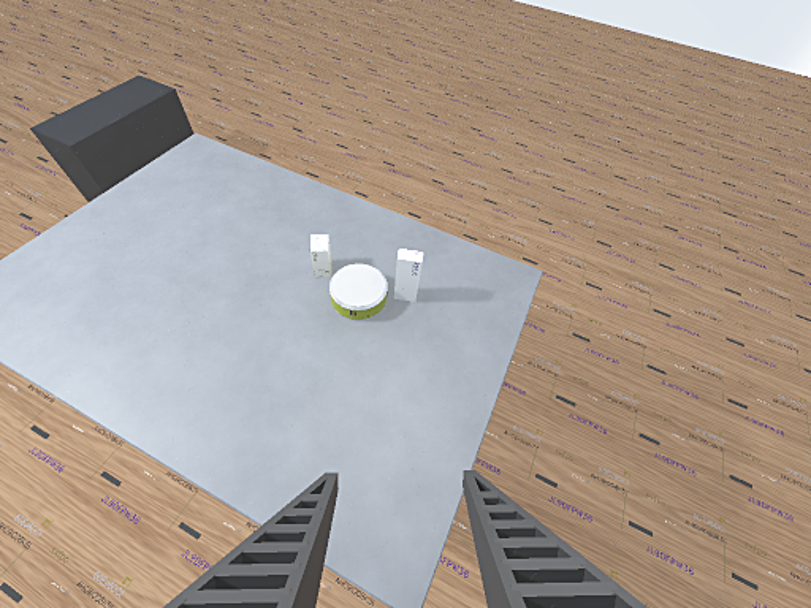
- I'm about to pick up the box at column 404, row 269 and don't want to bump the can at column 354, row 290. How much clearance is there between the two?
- Approximately 1.1 cm
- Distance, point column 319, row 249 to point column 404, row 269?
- Approximately 13.0 cm
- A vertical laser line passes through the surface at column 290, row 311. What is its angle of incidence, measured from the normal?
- Approximately 0°
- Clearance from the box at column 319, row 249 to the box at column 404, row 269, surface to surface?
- Approximately 10.4 cm
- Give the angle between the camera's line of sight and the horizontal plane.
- Approximately 56°
